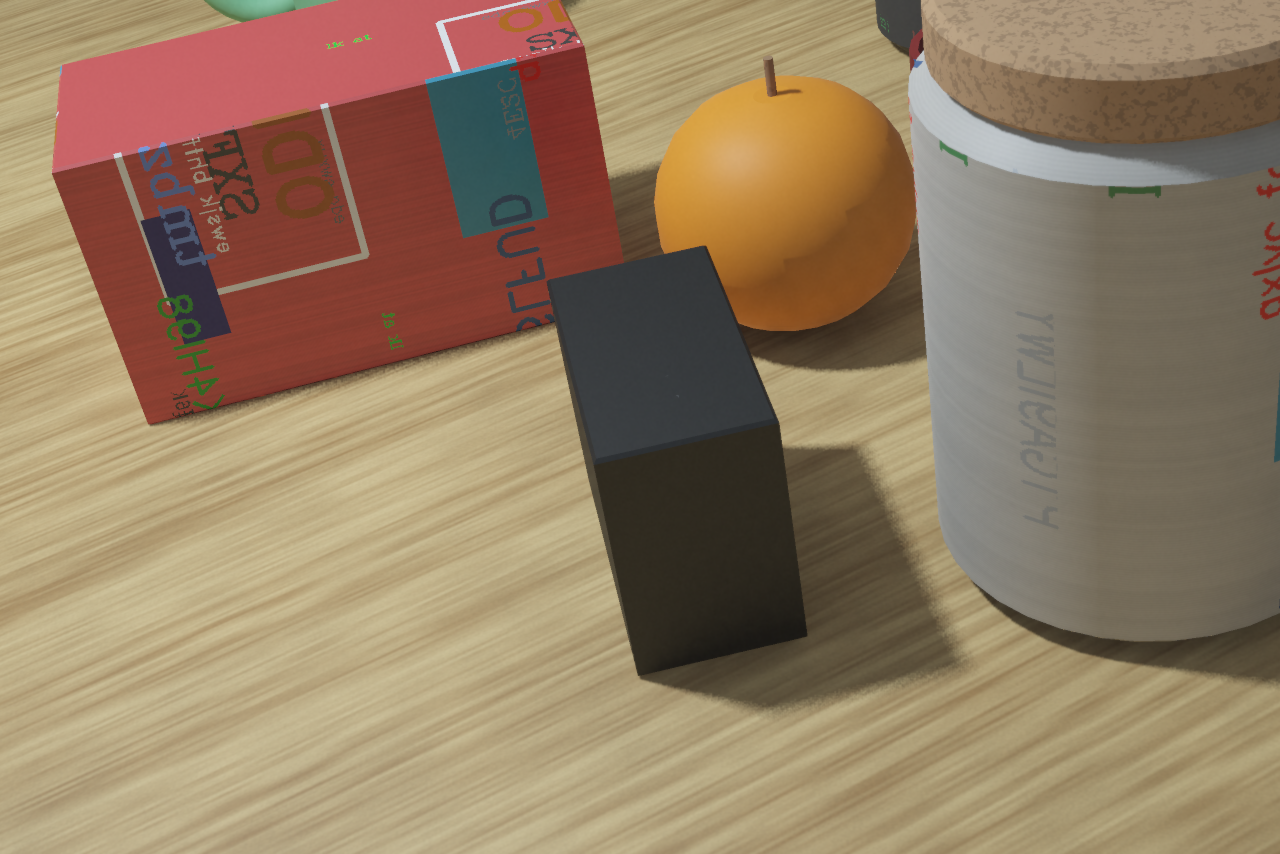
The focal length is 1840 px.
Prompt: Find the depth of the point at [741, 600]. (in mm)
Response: 387 mm.

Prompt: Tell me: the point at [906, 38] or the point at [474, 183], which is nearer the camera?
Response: The point at [474, 183].

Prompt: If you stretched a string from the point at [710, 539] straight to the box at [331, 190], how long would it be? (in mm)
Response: 161 mm.

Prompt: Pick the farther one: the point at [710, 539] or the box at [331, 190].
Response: The box at [331, 190].

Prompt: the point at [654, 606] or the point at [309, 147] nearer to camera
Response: The point at [654, 606].

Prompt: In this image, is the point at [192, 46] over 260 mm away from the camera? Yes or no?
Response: Yes.

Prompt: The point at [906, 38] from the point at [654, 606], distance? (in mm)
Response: 288 mm.

